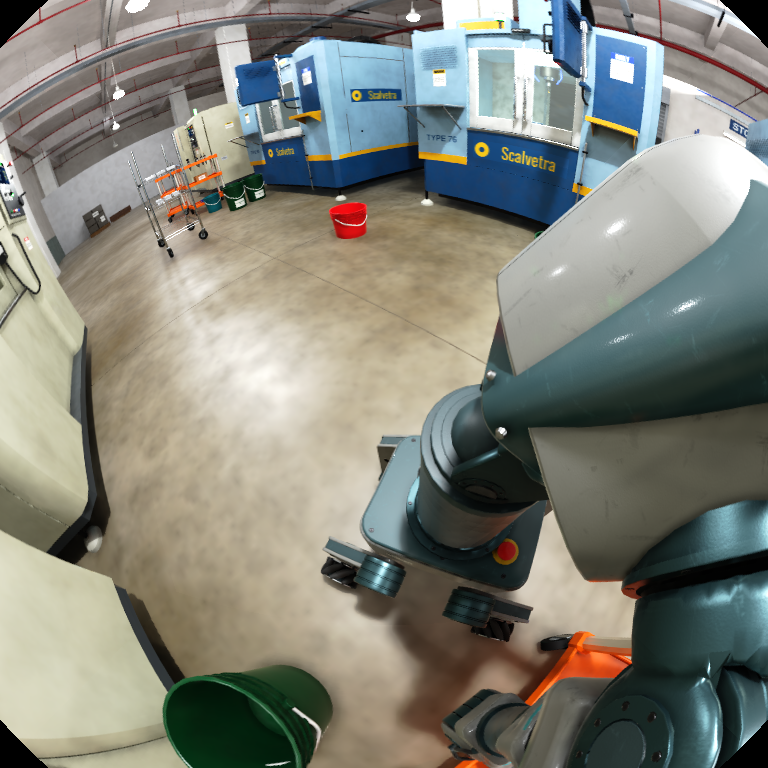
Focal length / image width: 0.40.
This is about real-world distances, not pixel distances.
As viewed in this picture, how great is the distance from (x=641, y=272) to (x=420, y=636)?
91.7 centimetres

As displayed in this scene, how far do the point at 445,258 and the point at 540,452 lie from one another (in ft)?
6.42

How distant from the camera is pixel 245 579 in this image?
755mm

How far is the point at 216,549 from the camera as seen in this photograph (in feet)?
2.68

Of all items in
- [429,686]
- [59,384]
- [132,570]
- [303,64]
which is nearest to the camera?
[429,686]

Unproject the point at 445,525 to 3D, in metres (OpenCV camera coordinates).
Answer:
(0.079, 0.182, 0.362)

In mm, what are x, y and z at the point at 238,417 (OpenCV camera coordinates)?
(-599, 138, 1165)

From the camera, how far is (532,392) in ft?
0.43

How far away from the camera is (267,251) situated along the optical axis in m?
2.21

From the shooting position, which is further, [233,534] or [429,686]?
[233,534]

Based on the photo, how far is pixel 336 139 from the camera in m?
2.44

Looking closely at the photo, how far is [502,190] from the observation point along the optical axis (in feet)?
6.62

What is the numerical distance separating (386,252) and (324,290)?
0.57m

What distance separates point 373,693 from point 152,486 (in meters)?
1.10

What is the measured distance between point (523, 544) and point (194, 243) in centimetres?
379.7

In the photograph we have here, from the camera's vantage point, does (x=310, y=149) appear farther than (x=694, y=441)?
Yes

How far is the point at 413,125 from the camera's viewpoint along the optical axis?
2.93 m

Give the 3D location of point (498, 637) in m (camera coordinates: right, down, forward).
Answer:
(0.281, 0.623, 0.537)

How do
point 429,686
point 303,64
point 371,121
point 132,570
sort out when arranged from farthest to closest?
point 371,121 > point 303,64 > point 132,570 > point 429,686

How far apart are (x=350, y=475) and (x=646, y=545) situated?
3.120 feet

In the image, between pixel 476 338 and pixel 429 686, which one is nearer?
pixel 429 686

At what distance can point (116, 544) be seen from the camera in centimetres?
78.6

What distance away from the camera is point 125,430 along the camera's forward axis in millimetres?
1155
